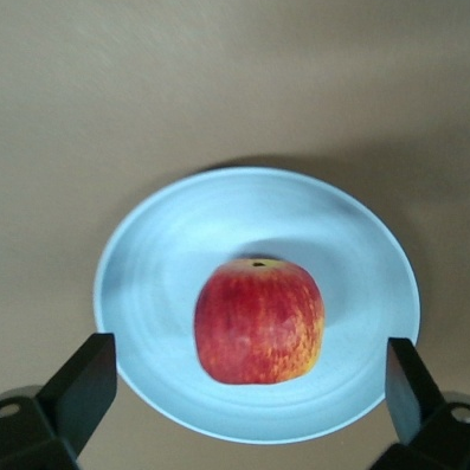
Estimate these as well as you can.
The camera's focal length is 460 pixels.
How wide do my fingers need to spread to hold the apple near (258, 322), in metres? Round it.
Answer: 0.07
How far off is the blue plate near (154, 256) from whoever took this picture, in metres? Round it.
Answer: 0.29
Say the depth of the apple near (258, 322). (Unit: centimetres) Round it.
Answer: 22
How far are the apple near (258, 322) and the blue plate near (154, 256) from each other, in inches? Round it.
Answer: 4
